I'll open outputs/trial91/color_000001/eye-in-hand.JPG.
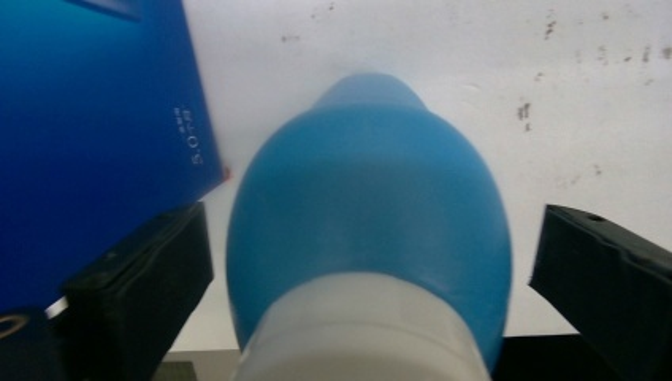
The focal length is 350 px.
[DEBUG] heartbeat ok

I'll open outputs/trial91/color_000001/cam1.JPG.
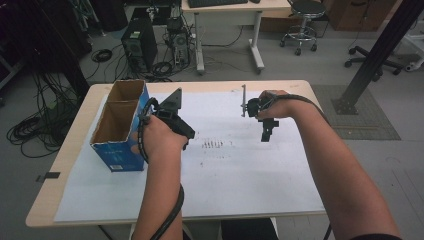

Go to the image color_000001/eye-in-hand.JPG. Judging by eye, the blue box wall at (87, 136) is 12.3 cm from the camera.
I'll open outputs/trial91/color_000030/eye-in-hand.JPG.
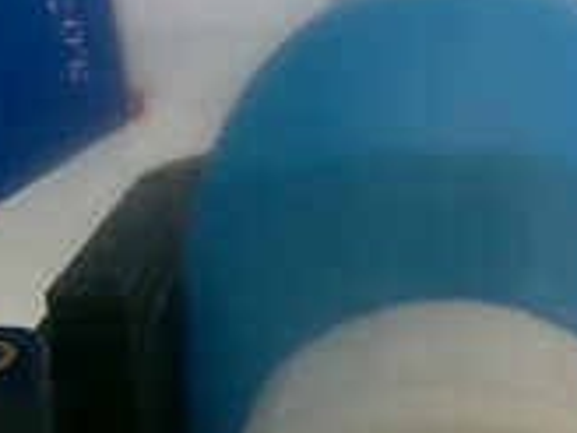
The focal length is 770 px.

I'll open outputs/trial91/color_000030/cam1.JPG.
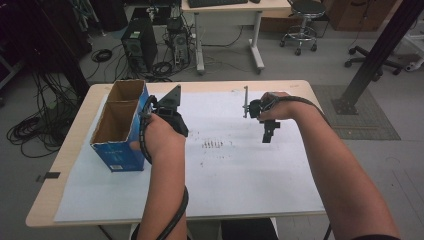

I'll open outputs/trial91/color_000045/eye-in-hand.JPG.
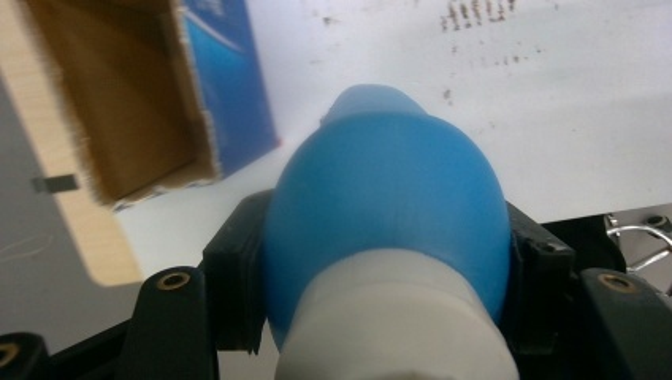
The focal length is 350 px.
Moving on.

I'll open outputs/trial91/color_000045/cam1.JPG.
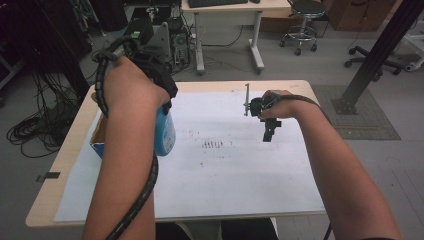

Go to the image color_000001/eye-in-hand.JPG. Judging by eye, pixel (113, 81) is 13.8 cm from the camera.
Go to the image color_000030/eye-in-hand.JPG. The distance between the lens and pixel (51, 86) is 19.6 cm.
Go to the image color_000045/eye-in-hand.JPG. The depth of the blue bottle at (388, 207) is 7.1 cm.
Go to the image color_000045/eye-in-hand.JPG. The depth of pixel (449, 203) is 7.4 cm.
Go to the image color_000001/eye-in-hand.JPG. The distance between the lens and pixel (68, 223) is 11.3 cm.
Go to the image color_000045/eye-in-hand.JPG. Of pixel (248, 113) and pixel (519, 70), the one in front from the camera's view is pixel (248, 113).
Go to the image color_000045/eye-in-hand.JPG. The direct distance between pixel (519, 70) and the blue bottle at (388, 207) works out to 35.4 cm.
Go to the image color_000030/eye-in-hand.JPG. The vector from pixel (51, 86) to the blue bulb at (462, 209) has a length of 15.1 cm.
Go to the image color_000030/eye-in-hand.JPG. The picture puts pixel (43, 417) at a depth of 6.6 cm.
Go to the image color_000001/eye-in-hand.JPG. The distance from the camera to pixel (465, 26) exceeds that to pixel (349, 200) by 10.9 cm.
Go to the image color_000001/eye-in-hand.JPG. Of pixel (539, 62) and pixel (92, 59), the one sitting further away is pixel (539, 62).
